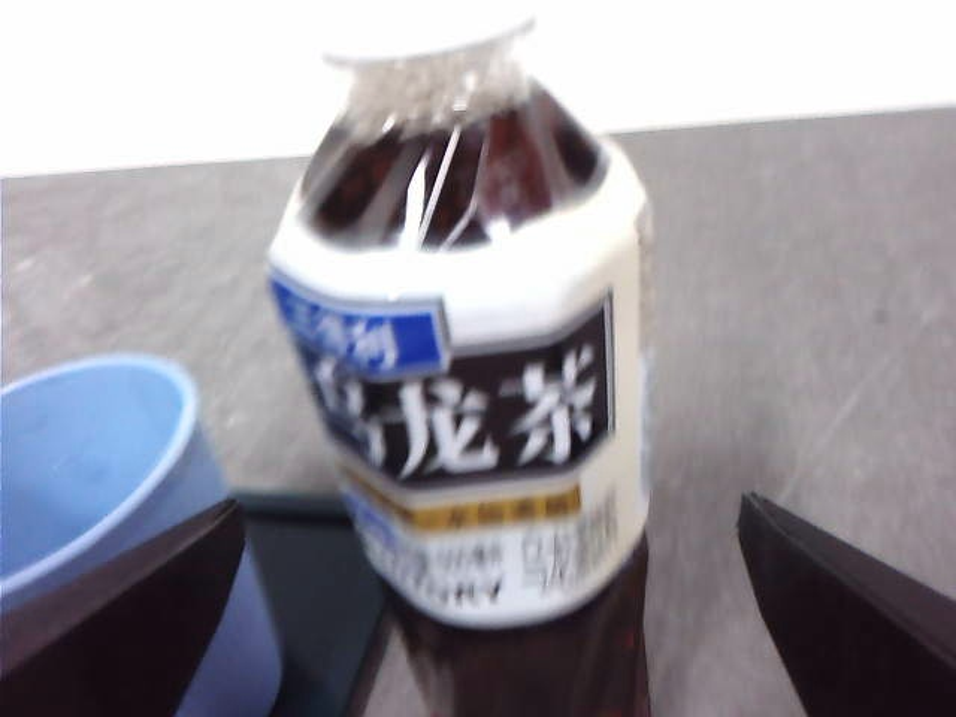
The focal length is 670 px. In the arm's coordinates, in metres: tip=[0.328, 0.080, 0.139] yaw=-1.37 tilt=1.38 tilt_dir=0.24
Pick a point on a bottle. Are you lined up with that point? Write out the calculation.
Bottle: pixel (456, 260)
Spot straight below the gripper: (495, 518)
Error right in the picture ≈ 0.004 m
Error up in the picture ≈ 0.003 m
Picture right, in the arm's axes = (cos(yaw), sin(yaw)) = (cos(-1.37), sin(-1.37)) = (0.199, -0.980)
Picture up, in the arm's axes = (-sin(yaw), cos(yaw)) = (0.980, 0.199)
Move = error right × picture right + error up × picture up = 0.004 × (0.199, -0.980) + 0.003 × (0.980, 0.199) = (0.004, -0.003) m
New position = tip + move = (0.328, 0.080) + (0.004, -0.003) = (0.332, 0.077) m
Distance to move = √(0.004² + (-0.003)²) = 0.005 m
Lined up (within 0.02 m)? 0.005 < 0.02, so yes
